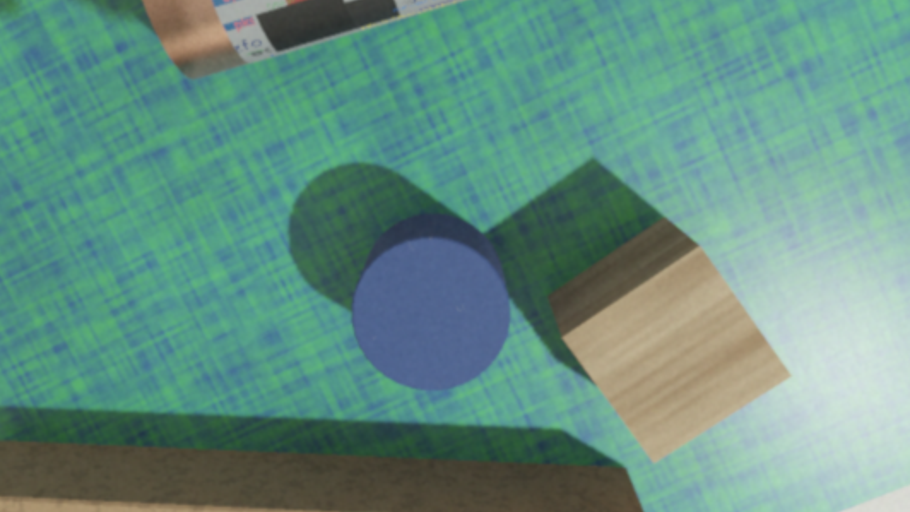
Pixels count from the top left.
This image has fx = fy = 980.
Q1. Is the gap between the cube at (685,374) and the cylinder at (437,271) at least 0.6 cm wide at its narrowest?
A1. Yes

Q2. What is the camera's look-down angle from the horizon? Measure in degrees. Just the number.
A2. 78

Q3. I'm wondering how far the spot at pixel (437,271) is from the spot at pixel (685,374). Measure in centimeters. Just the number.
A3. 6.4

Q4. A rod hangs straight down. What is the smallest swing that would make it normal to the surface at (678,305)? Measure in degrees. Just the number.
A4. 0

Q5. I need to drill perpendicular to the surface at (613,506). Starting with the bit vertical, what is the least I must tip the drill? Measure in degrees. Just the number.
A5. 90

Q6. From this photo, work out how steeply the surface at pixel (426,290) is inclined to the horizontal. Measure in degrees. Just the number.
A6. 0

